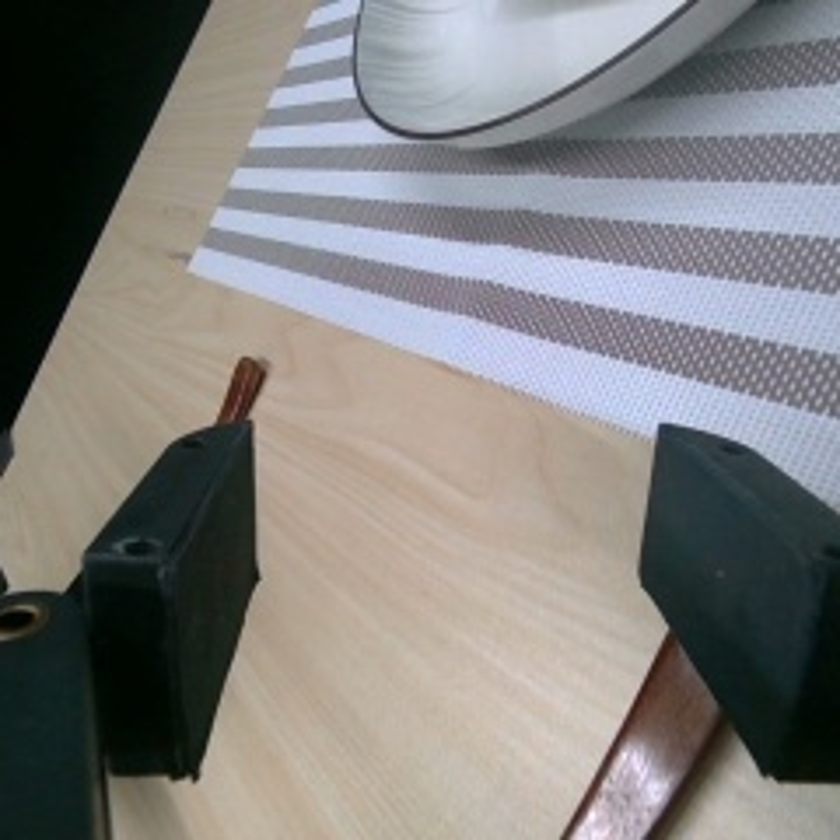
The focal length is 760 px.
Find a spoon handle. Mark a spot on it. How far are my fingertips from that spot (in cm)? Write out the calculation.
Where the fingertips would meet: at (437, 464), depth ≈ 11.2 cm
Spoon handle: at (652, 750), depth ≈ 13.4 cm
Forward = object depth − fingertip depth = 13.4 − 11.2 = 2.2 cm
Right of the fingertips ≈ 4.0 cm
Down from the fingertips ≈ 5.2 cm
Total distance = √(forward² + right² + down²) = √(2.2² + 4.0² + 5.2²) = 6.9 cm
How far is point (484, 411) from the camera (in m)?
0.203
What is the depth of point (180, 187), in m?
0.459
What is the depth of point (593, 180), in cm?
20.1
